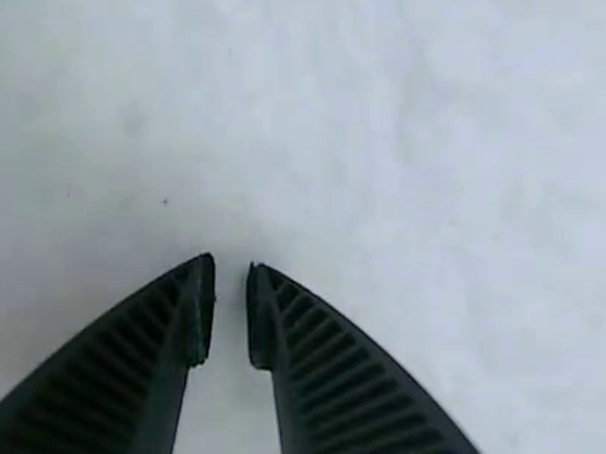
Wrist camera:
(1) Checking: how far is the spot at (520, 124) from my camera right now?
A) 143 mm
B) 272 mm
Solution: A)
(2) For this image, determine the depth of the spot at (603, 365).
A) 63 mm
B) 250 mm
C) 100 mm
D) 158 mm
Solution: D)
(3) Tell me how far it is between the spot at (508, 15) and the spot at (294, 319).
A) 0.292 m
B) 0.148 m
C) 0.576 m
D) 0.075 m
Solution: D)
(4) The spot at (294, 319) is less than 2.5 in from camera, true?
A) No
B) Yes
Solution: A)
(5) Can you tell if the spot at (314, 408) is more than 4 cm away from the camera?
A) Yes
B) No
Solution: A)
